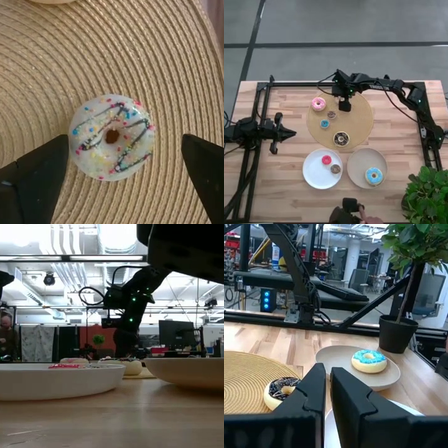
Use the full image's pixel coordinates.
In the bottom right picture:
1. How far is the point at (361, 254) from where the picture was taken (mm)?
about 4385 millimeters
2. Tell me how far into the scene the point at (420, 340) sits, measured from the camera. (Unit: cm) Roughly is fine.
about 90 centimeters
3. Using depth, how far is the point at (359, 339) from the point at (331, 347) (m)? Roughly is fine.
about 0.25 meters
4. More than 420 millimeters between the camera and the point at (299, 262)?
yes
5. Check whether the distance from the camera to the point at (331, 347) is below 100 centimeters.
yes
